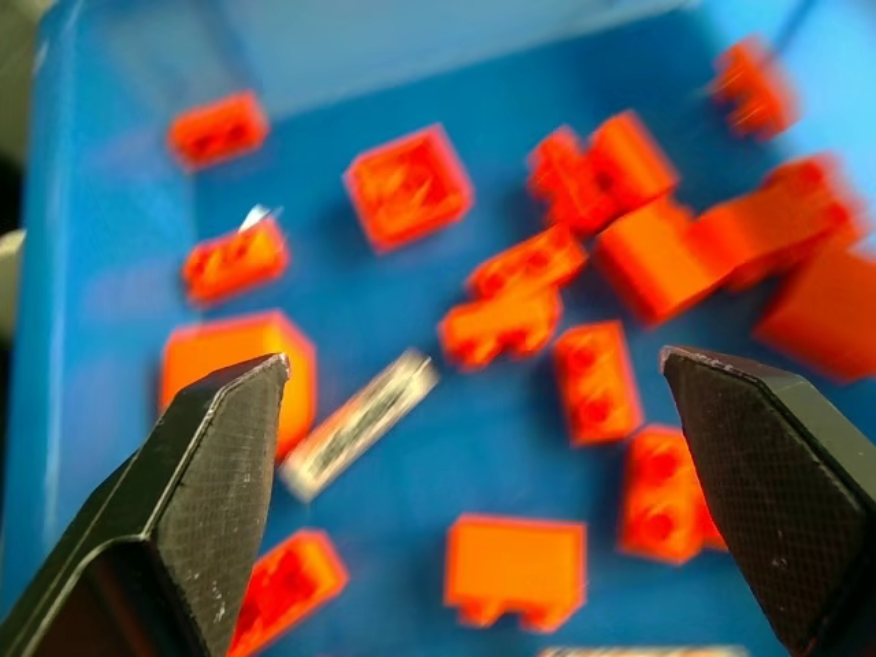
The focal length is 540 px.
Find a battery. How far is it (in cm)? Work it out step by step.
Pixel: (359, 423)
Opposite edges: (289, 487), (429, 360)
Size in pixels = sqrt((429 - 289)^2 + (487 - 360)^2) = 189 px
True size: about 5.7 cm
Distance = focal length * true size / size in pixels = 540 * 5.7 / 189 = 16.3 cm
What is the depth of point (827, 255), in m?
0.150
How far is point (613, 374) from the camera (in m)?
0.151
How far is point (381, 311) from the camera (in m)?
0.179
